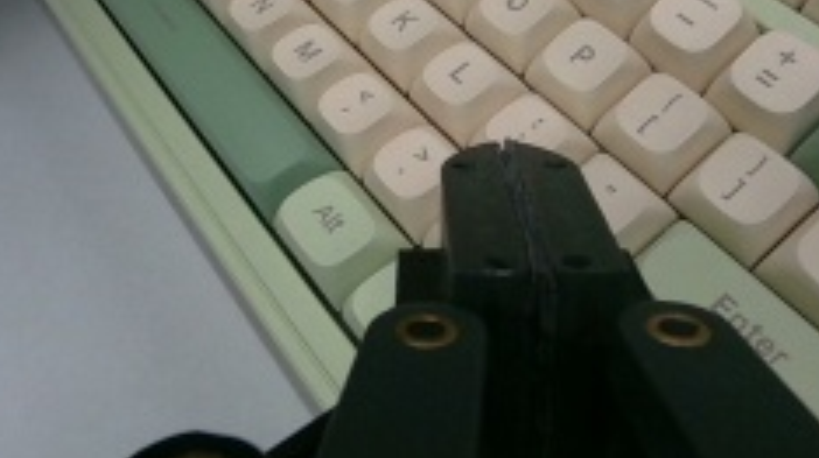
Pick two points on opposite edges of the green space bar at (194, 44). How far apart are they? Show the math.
True size ≈ 1.8 cm
Endpoints: (156, 75), (219, 25)
Apparent size = √((219 - 156)² + (75 - 25)²) = 80 px
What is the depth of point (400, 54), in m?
0.15
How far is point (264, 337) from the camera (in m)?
0.16
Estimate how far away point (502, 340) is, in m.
0.07
